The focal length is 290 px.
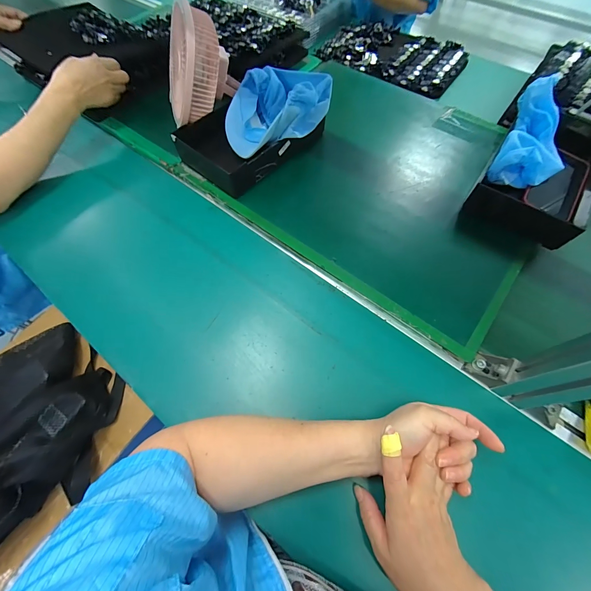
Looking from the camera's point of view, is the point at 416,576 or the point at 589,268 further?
the point at 589,268

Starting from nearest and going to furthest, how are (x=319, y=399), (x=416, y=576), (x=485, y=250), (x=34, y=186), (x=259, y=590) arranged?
1. (x=259, y=590)
2. (x=416, y=576)
3. (x=319, y=399)
4. (x=485, y=250)
5. (x=34, y=186)

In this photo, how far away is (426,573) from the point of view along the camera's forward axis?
0.861 ft

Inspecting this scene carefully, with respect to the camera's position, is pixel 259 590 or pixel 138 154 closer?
pixel 259 590

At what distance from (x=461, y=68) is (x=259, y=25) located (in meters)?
0.485

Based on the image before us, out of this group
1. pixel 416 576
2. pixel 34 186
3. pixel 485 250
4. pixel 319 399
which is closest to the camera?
pixel 416 576

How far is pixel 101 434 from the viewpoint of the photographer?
50.3 cm

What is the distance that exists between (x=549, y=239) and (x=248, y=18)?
0.808 meters

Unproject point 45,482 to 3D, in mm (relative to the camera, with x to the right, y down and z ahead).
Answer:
(-386, 289, 449)

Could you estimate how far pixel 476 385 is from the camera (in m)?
0.393

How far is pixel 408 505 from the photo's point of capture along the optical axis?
0.284 metres

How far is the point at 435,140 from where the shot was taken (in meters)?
0.588

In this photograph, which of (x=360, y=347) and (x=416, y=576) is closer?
(x=416, y=576)

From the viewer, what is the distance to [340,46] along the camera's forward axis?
28.64 inches

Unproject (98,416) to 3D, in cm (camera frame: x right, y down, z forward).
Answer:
(-32.5, 20.0, 48.0)

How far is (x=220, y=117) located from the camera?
557 millimetres

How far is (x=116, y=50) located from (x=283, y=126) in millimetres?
486

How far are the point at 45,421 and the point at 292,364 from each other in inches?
16.08

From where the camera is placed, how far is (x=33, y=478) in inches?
17.11

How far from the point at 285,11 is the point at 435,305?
2.801 ft

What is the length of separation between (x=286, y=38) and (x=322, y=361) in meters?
0.744

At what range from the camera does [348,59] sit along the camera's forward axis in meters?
0.707

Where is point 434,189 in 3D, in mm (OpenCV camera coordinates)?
(256, -195, 535)
